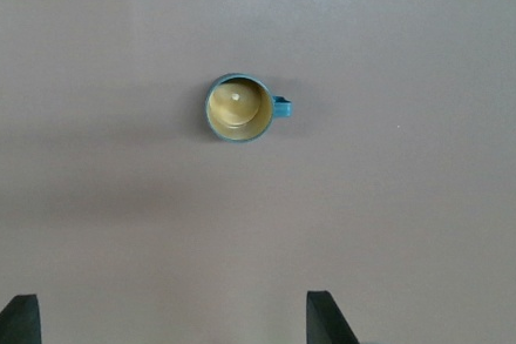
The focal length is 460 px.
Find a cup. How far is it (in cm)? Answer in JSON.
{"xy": [243, 109], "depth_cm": 64.2}
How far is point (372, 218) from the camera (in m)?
0.67
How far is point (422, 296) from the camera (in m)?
0.69
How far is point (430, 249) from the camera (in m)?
0.68
